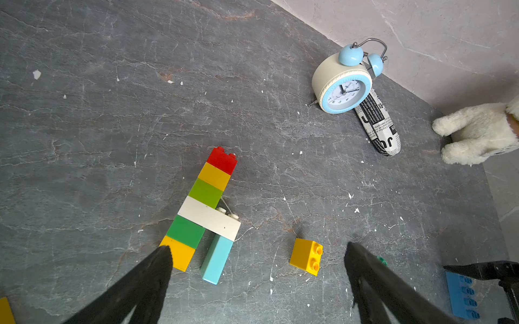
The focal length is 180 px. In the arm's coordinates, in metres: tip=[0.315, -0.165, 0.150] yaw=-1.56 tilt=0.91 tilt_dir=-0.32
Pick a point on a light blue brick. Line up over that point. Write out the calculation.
Light blue brick: at (213, 265)
Spot straight below the gripper: (219, 245)
Gap right in the image: about -0.004 m
Gap up in the image: about -0.016 m
Image right, in the arm's axes = (cos(yaw), sin(yaw)) = (cos(-1.56), sin(-1.56)) = (0.011, -1.000)
Image up, in the arm's axes = (-sin(yaw), cos(yaw)) = (1.000, 0.011)
Move = gap right * image right + gap up * image up = -0.004 * (0.011, -1.000) + (-0.016) * (1.000, 0.011) = (-0.016, 0.004) m
Target = tip + move = (0.315, -0.165) + (-0.016, 0.004) = (0.299, -0.161) m
Distance to move = sqrt((-0.016)^2 + 0.004^2) = 0.016 m
Lined up before the move (within 0.02 m)? 0.016 < 0.02, so yes
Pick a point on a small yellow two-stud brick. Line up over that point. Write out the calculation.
Small yellow two-stud brick: at (307, 252)
Spot straight below the gripper: (219, 245)
Gap right in the image: about 0.105 m
Gap up in the image: about -0.010 m
Image right, in the arm's axes = (cos(yaw), sin(yaw)) = (cos(-1.56), sin(-1.56)) = (0.011, -1.000)
Image up, in the arm's axes = (-sin(yaw), cos(yaw)) = (1.000, 0.011)
Move = gap right * image right + gap up * image up = 0.105 * (0.011, -1.000) + (-0.010) * (1.000, 0.011) = (-0.009, -0.105) m
Target = tip + move = (0.315, -0.165) + (-0.009, -0.105) = (0.306, -0.270) m
Distance to move = sqrt((-0.009)^2 + (-0.105)^2) = 0.105 m
Lined up before the move (within 0.02 m)? 0.105 >= 0.02, so no
